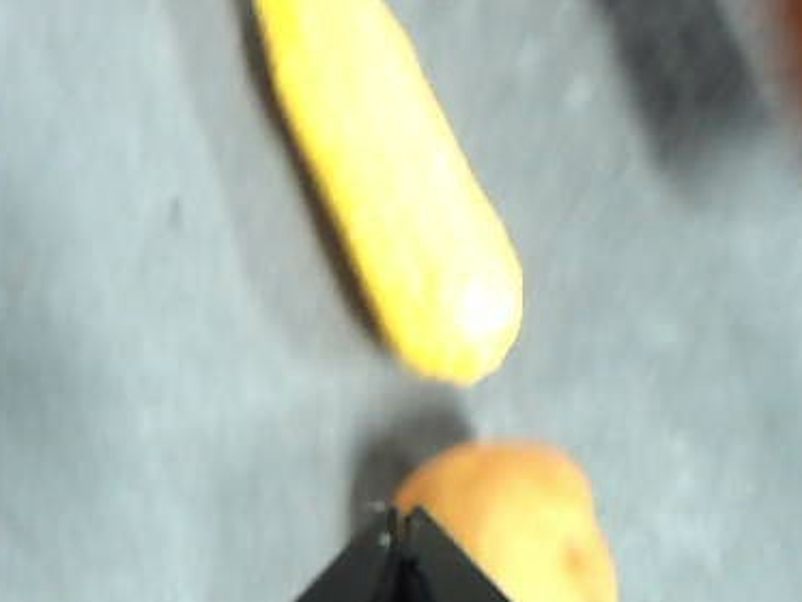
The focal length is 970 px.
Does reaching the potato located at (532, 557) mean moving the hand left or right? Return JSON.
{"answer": "right"}

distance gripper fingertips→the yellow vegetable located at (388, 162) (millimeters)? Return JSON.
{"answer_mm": 154}

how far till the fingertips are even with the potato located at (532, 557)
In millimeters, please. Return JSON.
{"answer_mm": 84}

